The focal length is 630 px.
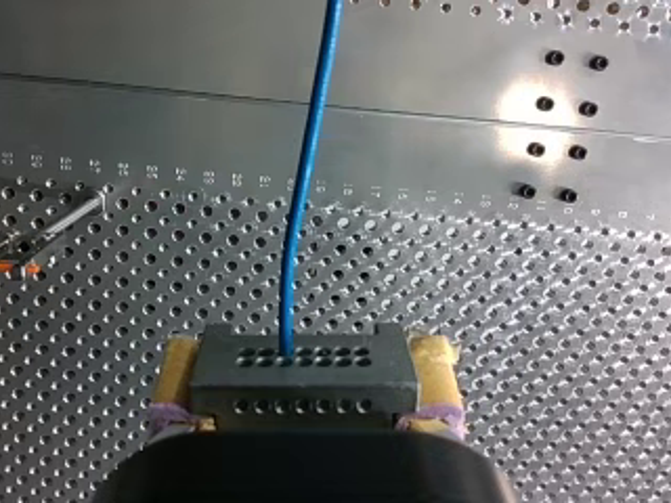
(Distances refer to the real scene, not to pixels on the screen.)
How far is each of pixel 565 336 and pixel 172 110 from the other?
0.338 m

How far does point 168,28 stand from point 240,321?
214 millimetres

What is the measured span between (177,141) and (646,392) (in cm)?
41.3

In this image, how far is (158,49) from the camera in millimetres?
420

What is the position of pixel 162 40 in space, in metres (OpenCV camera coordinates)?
(-0.115, -0.140, 0.418)

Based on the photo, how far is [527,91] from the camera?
1.454ft

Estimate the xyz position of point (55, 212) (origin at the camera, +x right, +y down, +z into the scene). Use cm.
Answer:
(-20.1, -2.8, 44.6)

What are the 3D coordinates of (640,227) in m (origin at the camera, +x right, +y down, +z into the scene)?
(0.222, -0.017, 0.476)

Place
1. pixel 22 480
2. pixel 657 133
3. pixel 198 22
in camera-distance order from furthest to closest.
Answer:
pixel 22 480, pixel 657 133, pixel 198 22

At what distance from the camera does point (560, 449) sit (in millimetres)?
527

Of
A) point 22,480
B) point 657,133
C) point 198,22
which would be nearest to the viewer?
point 198,22

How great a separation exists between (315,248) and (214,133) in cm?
11.1

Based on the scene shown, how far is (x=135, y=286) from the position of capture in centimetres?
46.5

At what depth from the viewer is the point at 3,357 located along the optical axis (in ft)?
1.563

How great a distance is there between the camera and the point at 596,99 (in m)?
0.448

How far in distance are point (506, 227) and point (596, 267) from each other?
0.076 metres

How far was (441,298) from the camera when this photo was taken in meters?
0.483

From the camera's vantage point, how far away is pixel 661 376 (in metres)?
0.514

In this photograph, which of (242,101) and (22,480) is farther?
(22,480)

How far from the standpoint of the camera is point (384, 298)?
480mm

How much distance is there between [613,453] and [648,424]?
0.037 m

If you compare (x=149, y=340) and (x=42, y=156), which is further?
(x=149, y=340)
